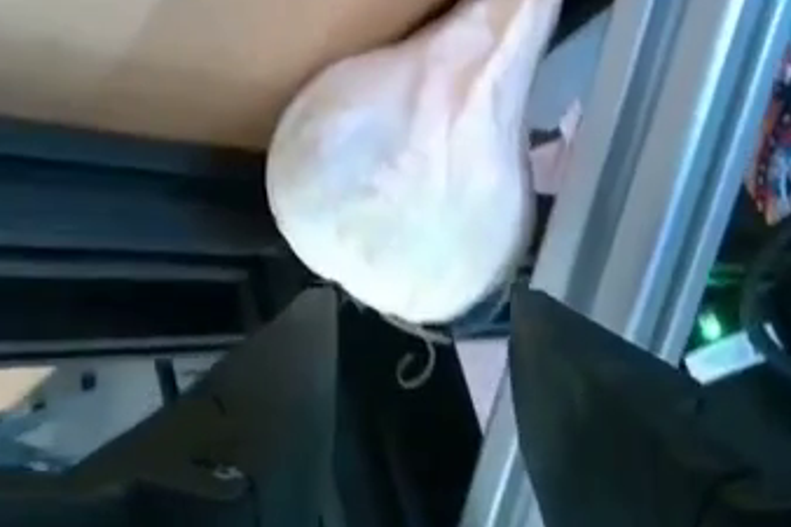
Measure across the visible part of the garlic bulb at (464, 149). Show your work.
Physical size: about 4.1 cm
Edges: (391, 48), (530, 242)
Size in the image = sqrt((530 - 391)^2 + (242 - 48)^2) = 239 px
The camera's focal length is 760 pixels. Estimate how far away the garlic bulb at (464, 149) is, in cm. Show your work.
Depth = focal length * physical size / size in the image = 760 * 4.1 / 239 = 13.0 cm
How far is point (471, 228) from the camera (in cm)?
12.9
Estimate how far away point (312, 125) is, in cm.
13.7
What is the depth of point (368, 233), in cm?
13.1
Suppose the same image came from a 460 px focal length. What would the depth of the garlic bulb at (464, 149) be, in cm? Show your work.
Depth = focal length * physical size / size in the image = 460 * 4.1 / 239 = 7.9 cm
